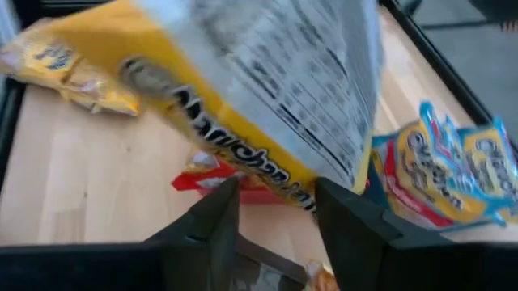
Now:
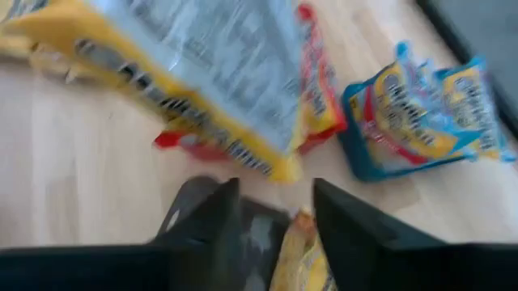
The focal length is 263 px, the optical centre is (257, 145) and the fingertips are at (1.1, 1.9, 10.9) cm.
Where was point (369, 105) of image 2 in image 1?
[391, 160]
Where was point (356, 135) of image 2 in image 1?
[379, 189]
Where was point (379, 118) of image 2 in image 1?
[401, 174]
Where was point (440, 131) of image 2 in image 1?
[469, 194]
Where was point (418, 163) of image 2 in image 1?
[444, 226]
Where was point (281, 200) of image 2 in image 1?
[295, 253]
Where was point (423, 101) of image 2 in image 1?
[449, 161]
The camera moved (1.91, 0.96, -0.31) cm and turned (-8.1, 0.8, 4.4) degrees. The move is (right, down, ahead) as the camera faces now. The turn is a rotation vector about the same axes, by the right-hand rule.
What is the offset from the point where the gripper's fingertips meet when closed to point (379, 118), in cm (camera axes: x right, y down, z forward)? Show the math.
Match in image 1: (401, 174)
Lens distortion: small, but the parallax is too slight for a reliable depth
Estimated depth ≈ 29.5 cm
Right of the camera = (x - centre x) × depth / focal length = (379 - 257) × 29.5 / 263 = 13.7 cm
Down from the camera = (y - centre y) × depth / focal length = (118 - 145) × 29.5 / 263 = -3.0 cm
Offset = (right, down, depth) - fingertips = (13.7, -3.0, 29.5) - (1.1, 1.9, 10.9) = (12.6, -4.9, 18.6) cm
Would closing now pinch that exact spot? no
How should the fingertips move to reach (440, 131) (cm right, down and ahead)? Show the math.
Match in image 1: (469, 194)
Lens distortion: small
With the camera's turn undone = (469, 194) rotated by (8.1, -0.8, -4.4) degrees = (462, 140)
Disparity in x = 462 - 440 = 22 px
Pixels from centre = 462 - 257 = 205 px
Depth = (focal length × move right - pixels from centre × move ahead) / disparity = (263 × 1.91 - 205 × (-0.31)) / 22 = (502.33 - (-63.55)) / 22 = 565.88 / 22 = 25.7 cm
Right of the camera ≈ 18.1 cm
Down from the camera ≈ -1.4 cm
Offset = (right, down, depth) - fingertips = (18.1, -1.4, 25.7) - (1.1, 1.9, 10.9) = (17.0, -3.3, 14.8) cm
Would closing now pinch that exact spot? no
